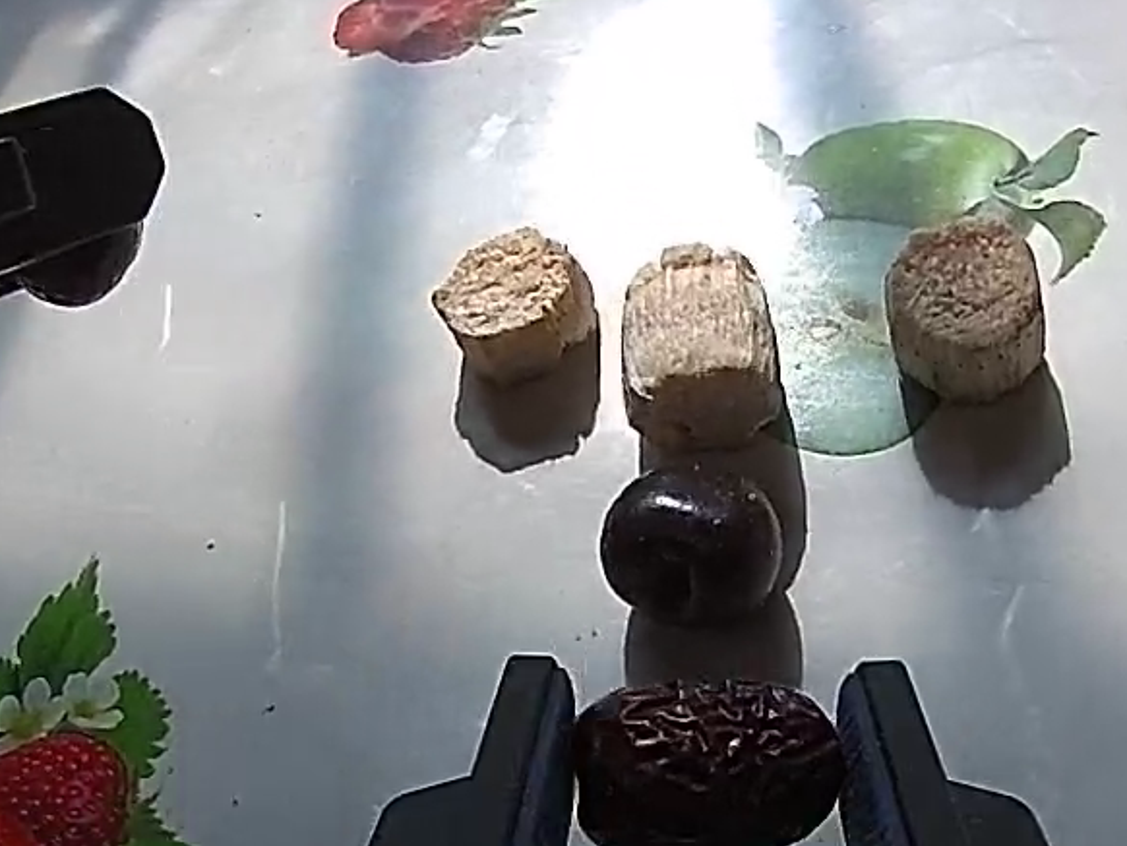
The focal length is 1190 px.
Query: Tell me how wide the round dark fruit at [694, 544] is. Use centimetres.
Result: about 2.7 cm
